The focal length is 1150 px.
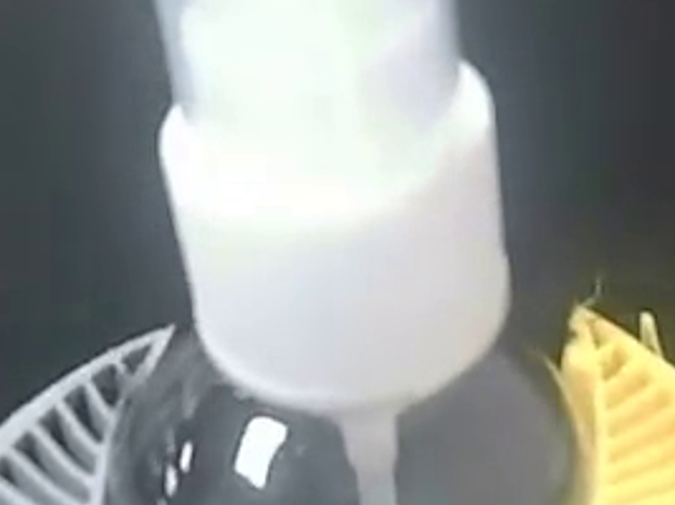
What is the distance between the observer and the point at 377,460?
0.091 metres

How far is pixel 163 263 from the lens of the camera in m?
0.311

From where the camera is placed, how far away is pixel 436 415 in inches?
3.62

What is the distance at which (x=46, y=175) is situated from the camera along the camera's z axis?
13.91 inches

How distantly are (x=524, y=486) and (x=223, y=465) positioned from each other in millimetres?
25

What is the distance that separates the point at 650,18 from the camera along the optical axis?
0.378 m

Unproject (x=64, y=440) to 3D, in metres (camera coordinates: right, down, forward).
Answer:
(-0.024, 0.017, 0.105)

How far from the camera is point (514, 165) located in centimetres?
32.3

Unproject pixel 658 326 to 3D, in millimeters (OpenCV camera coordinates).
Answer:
(73, 17, 264)

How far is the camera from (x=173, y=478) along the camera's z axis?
98 millimetres

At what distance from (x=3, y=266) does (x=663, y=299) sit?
6.90 inches

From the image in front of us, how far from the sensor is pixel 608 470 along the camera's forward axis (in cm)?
10.3

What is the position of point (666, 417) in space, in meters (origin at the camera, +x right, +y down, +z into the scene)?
(0.030, 0.015, 0.107)

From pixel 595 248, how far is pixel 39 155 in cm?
17.8

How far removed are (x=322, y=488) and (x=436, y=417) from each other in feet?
0.034

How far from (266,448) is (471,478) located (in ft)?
0.054

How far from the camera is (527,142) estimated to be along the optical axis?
13.03 inches
